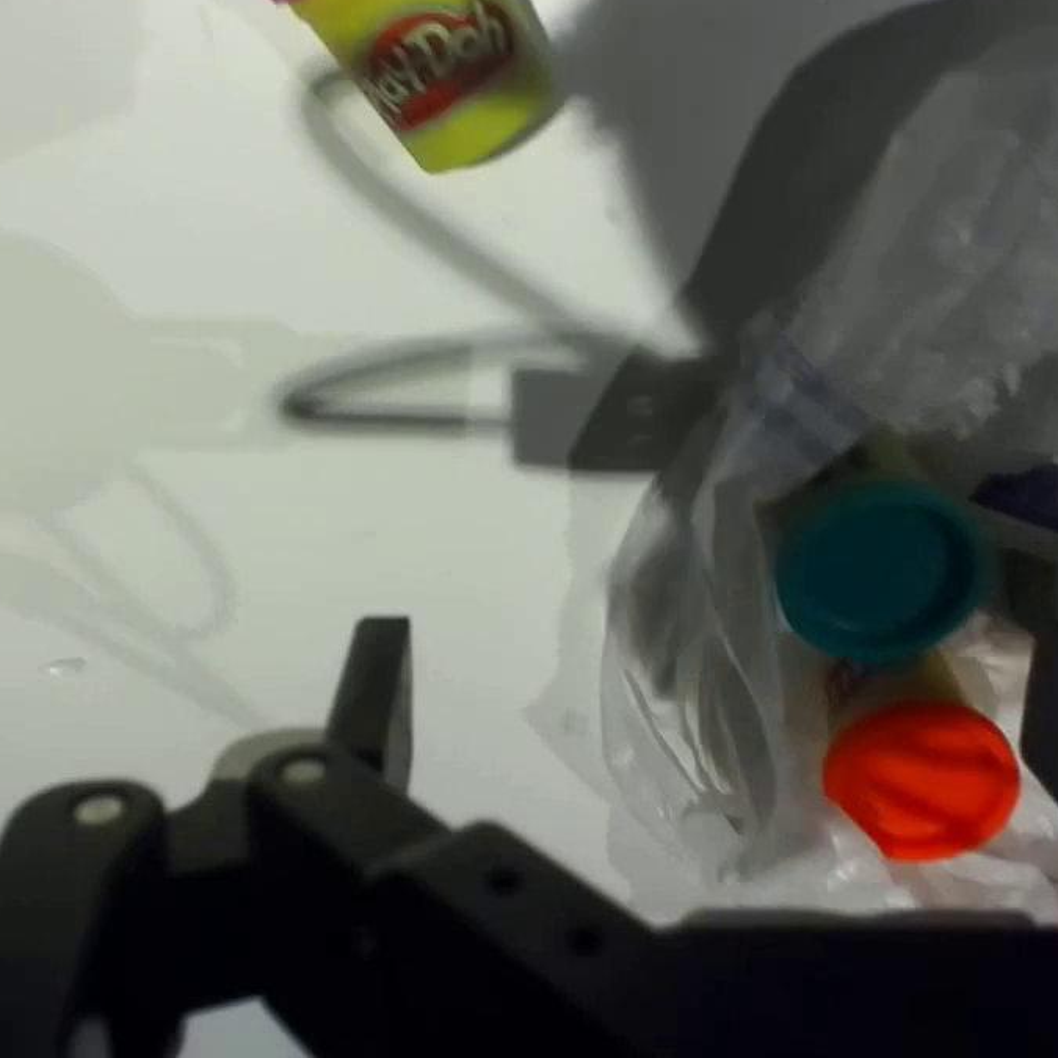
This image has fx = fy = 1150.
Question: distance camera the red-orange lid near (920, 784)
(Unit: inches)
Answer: 12.2

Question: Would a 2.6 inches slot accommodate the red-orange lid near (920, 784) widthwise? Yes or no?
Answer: yes

